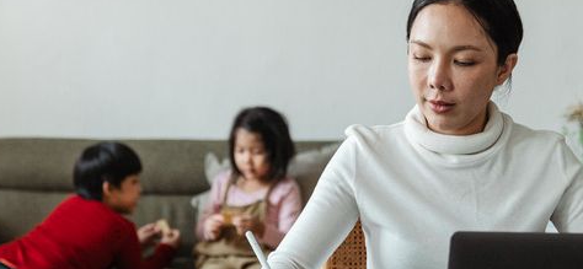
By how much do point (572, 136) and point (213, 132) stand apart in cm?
121

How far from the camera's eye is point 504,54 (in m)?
1.81

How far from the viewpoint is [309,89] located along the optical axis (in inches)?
155

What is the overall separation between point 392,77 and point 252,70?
0.47m

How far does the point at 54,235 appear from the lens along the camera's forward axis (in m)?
3.18

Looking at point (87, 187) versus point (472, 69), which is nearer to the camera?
point (472, 69)

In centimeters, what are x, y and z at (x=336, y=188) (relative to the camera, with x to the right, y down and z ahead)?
(7, 9, 184)

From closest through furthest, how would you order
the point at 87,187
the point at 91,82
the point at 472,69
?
1. the point at 472,69
2. the point at 87,187
3. the point at 91,82

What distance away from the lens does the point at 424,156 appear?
183 centimetres

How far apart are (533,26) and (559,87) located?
0.73ft

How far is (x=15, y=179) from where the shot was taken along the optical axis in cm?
377

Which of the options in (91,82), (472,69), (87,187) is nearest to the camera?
(472,69)

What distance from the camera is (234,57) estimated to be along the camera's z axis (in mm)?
3936

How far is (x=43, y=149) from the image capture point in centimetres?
378

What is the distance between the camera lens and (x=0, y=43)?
3.95 metres

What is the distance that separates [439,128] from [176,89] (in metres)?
2.22

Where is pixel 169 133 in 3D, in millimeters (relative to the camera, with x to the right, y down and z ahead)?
(-415, -4, 3970)

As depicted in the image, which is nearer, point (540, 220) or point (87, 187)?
point (540, 220)

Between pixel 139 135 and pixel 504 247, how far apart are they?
2.80 meters

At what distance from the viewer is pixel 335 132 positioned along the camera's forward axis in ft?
12.9

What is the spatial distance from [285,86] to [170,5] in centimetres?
47

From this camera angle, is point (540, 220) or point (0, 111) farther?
point (0, 111)

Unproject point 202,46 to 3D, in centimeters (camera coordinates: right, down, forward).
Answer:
(-30, -30, 393)
